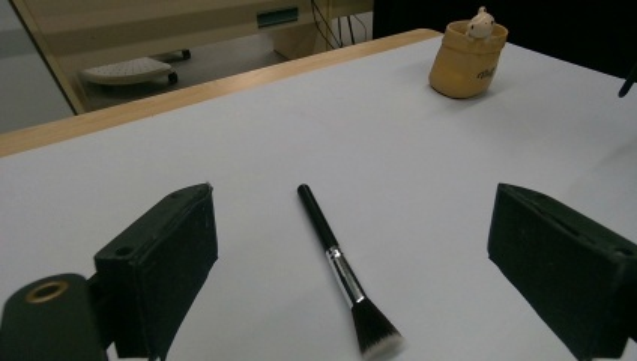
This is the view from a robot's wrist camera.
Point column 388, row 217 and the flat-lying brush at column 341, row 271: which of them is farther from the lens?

point column 388, row 217

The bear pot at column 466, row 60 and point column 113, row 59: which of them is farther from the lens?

point column 113, row 59

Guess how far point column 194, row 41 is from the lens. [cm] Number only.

136.8

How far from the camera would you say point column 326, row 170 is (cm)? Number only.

31.8

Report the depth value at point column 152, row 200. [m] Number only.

0.285

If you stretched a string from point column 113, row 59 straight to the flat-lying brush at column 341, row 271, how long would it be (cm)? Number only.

138.6

